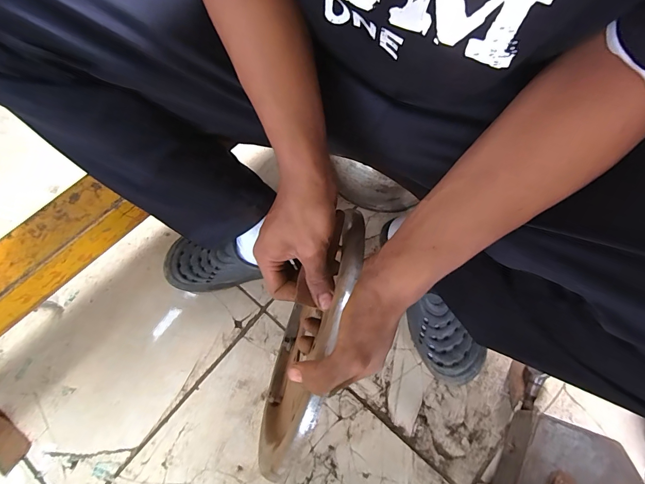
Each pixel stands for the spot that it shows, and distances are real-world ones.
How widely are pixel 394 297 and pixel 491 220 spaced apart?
0.092 m

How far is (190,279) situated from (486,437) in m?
0.508

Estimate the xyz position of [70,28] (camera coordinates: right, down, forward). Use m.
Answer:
(-0.223, -0.189, 0.305)

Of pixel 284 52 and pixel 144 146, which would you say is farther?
pixel 144 146

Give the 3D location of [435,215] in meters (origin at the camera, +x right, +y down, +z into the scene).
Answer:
(0.090, -0.022, 0.280)

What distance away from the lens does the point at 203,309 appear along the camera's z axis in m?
0.592

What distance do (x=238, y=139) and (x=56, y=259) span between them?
0.942 ft

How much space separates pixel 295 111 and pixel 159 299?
44.0 cm

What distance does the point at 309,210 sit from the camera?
0.303m

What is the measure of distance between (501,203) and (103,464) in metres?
0.633

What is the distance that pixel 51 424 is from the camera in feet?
1.761

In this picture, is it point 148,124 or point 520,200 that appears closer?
point 520,200

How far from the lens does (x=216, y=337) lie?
57.7 cm

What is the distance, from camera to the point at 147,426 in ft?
1.756

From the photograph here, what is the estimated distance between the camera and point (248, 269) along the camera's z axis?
53.1 centimetres

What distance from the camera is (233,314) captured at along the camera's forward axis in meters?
0.589

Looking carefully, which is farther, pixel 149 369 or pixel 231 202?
pixel 149 369

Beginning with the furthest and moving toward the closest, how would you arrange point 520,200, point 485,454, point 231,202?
point 485,454, point 231,202, point 520,200

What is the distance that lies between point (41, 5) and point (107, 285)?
0.435 metres

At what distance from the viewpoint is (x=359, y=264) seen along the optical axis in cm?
31.3

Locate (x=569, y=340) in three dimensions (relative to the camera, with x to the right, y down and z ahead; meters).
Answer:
(0.204, 0.081, 0.293)

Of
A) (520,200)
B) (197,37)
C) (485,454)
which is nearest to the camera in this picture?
(520,200)

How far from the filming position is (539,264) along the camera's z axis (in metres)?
0.282
